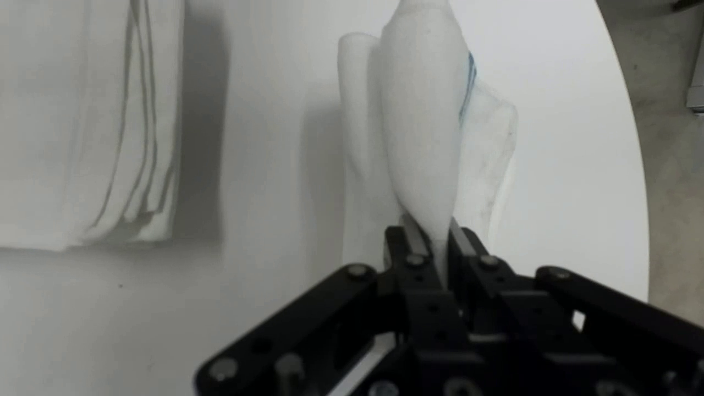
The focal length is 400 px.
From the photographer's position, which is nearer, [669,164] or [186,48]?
[186,48]

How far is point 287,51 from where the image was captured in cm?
25.2

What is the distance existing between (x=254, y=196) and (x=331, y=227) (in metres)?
0.056

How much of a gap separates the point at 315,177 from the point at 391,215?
4.06 inches

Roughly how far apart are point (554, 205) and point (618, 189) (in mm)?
68

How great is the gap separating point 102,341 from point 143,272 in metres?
0.048

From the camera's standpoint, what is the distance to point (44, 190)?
7.43 inches

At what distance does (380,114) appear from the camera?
0.175 meters

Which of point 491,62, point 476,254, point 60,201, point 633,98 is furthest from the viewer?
point 633,98

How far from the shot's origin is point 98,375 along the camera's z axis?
0.244 metres

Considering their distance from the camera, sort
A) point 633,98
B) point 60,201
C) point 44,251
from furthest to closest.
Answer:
point 633,98 > point 44,251 > point 60,201

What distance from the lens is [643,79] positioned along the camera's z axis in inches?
55.51

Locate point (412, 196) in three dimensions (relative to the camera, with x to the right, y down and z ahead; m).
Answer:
(0.023, -0.001, 0.158)

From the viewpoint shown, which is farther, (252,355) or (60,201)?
(60,201)

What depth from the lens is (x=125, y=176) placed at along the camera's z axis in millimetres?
192

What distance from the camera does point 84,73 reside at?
18.6 centimetres

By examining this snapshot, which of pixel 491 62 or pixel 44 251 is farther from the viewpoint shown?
pixel 491 62

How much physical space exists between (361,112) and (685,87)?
1803 mm

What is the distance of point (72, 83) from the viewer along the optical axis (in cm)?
18.7

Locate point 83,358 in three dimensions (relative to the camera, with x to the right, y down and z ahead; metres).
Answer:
(-0.160, 0.095, 0.240)

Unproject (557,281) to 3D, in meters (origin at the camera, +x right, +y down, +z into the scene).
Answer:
(0.060, 0.024, 0.120)

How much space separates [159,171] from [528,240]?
0.275 m

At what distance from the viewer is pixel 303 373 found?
85mm
